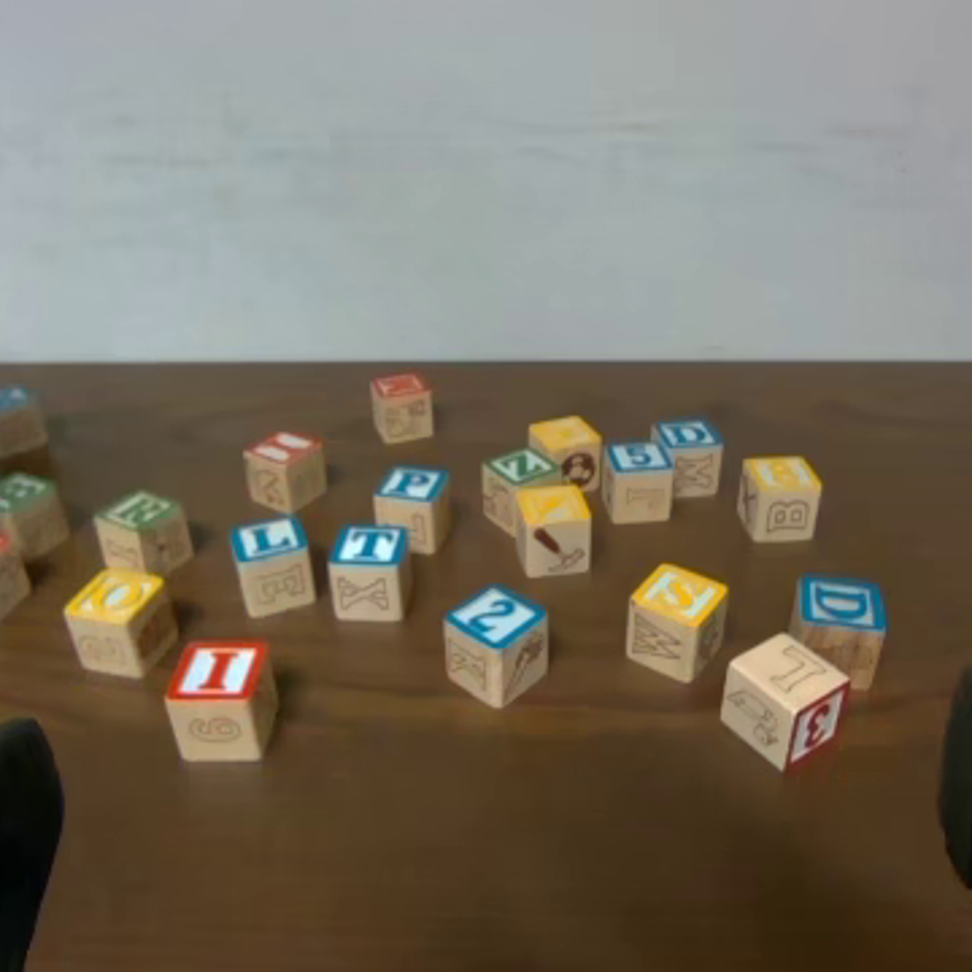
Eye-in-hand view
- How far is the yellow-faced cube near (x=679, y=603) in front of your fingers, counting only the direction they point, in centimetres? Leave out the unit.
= 22
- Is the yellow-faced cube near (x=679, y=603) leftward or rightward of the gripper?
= right
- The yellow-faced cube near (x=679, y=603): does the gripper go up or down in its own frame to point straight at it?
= down
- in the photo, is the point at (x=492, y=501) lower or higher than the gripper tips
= higher
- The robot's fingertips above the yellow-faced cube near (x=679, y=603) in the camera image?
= no
